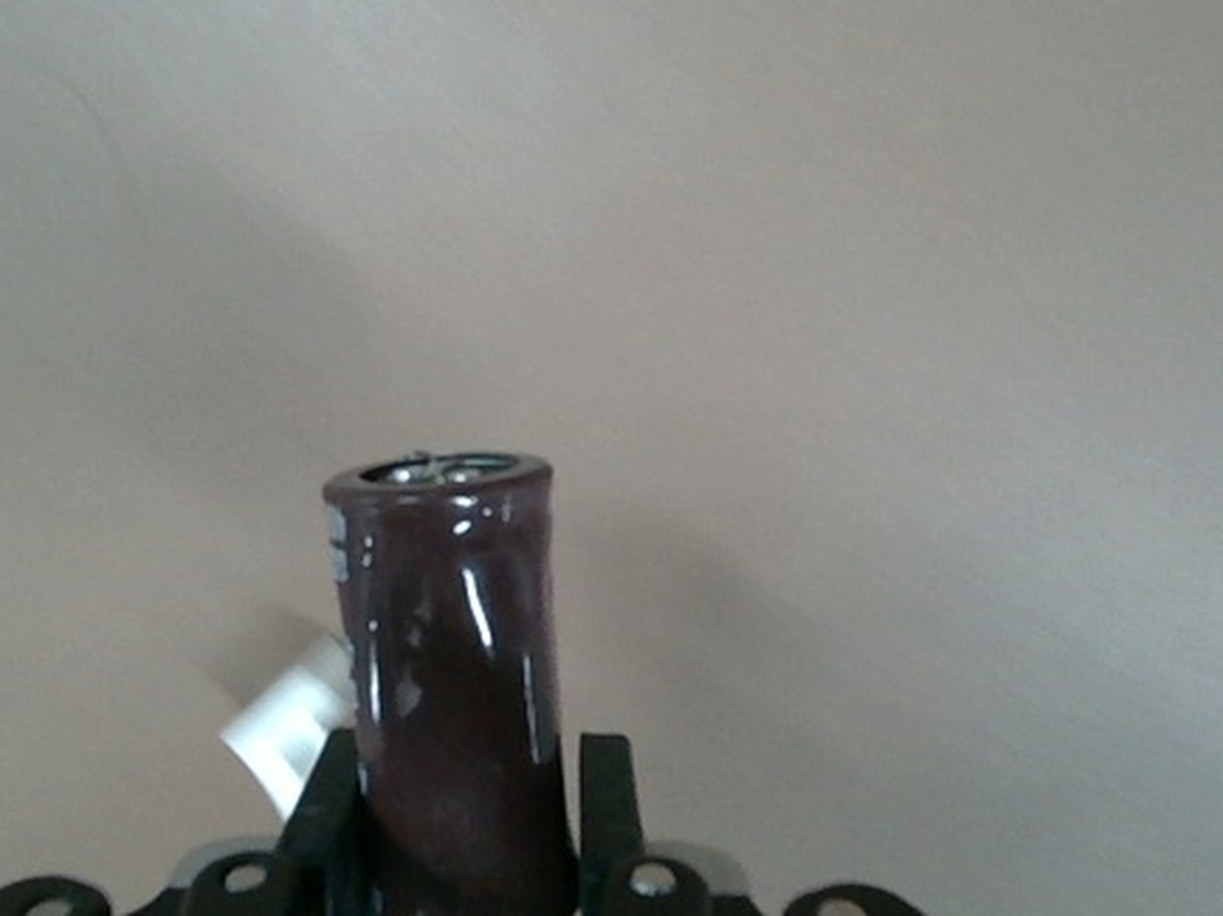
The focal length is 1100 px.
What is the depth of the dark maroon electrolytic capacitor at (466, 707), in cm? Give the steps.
Real span ≈ 2.5 cm
Edge pixels: (356, 715), (556, 702)
Span in the image = sqrt((556 - 356)^2 + (715 - 702)^2) = 200 px
Distance from the camera = focal length * real span / span in the image = 1100 * 2.5 / 200 = 13.8 cm
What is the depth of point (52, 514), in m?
0.27
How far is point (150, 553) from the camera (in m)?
0.27
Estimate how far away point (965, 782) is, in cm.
26.1
